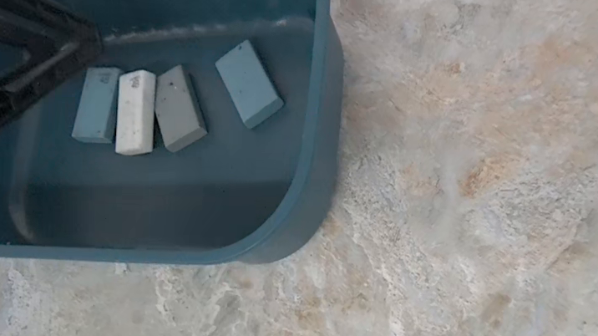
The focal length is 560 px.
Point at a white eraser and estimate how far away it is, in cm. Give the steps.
Location: (134, 112)
Edges: (133, 155), (137, 70)
Size in the image = √((137 − 133)² + (155 − 70)²) = 85 px
Actual size ≈ 4.9 cm
Depth = focal length × actual size ÷ size in the image = 560 × 4.9 ÷ 85 = 32.3 cm
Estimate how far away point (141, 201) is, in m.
0.340
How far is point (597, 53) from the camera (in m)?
0.291
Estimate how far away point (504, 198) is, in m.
0.287
